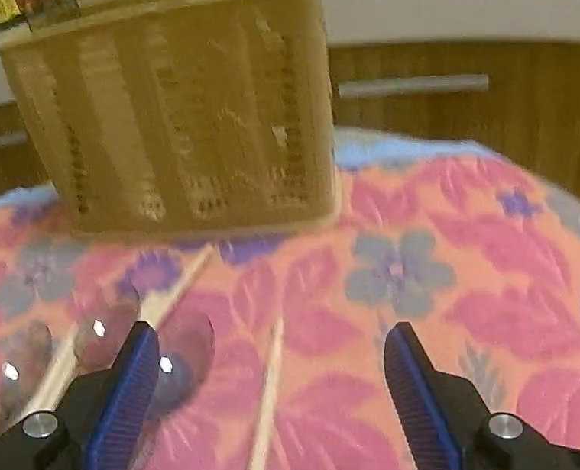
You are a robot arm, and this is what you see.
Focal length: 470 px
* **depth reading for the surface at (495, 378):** 7 in
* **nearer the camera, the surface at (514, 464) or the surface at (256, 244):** The surface at (514, 464)
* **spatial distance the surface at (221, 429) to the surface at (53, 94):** 8 in
